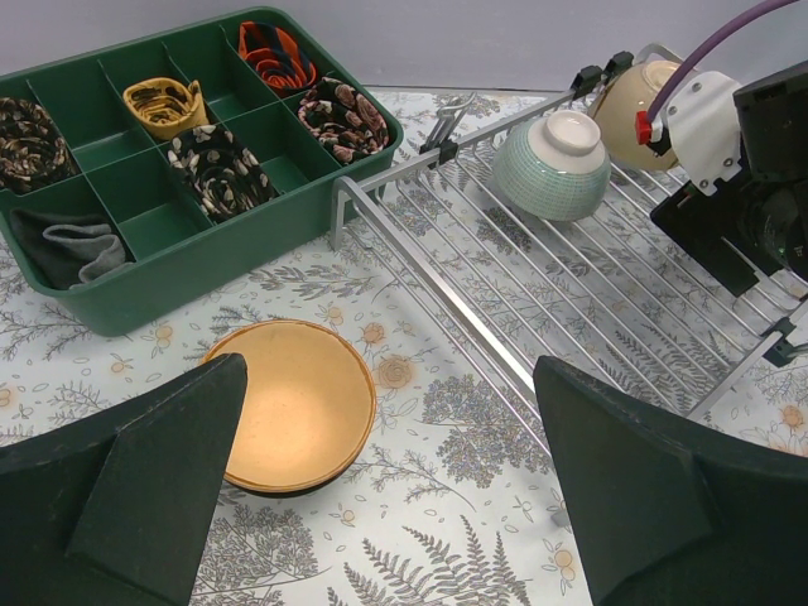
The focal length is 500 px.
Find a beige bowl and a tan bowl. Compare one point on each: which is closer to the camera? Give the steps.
Beige bowl: at (629, 95), depth ≈ 49.7 cm
Tan bowl: at (309, 400), depth ≈ 31.2 cm
Depths: 31.2 < 49.7
Closer to the camera: tan bowl
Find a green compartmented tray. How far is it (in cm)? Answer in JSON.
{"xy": [186, 255], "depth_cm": 34.7}
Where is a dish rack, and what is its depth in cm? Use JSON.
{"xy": [599, 293], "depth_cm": 47.1}
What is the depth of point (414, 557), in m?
0.339
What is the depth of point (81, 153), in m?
0.467
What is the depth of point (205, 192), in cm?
39.9
